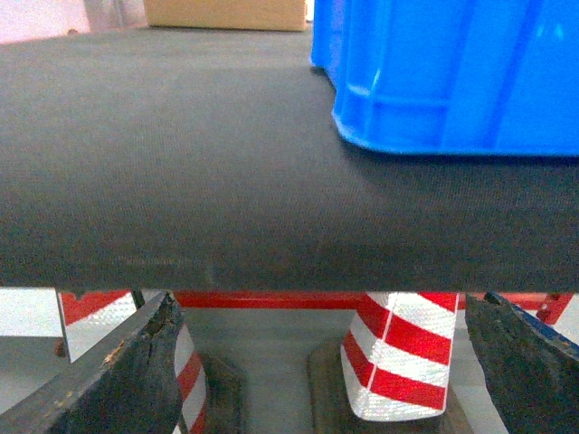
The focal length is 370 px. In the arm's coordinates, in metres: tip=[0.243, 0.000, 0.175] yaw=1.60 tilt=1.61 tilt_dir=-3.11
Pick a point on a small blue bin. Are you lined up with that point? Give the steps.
Small blue bin: pixel (450, 77)
Spot straight below the gripper: (327, 319)
Offset right in the picture ≈ 0.061 m
Offset up in the picture ≈ 0.101 m
Picture right, in the arm's axes = (cos(yaw), sin(yaw)) = (cos(1.60), sin(1.60)) = (-0.029, 1.000)
Picture up, in the arm's axes = (-sin(yaw), cos(yaw)) = (-1.000, -0.029)
Move = offset right × picture right + offset up × picture up = 0.061 × (-0.029, 1.000) + 0.101 × (-1.000, -0.029) = (-0.103, 0.058) m
Goal = tip + move = (0.243, 0.000) + (-0.103, 0.058) = (0.140, 0.058) m
Length of the move = √((-0.103)² + 0.058²) = 0.118 m
Lined up (within 0.02 m)? 0.118 ≥ 0.02, so no
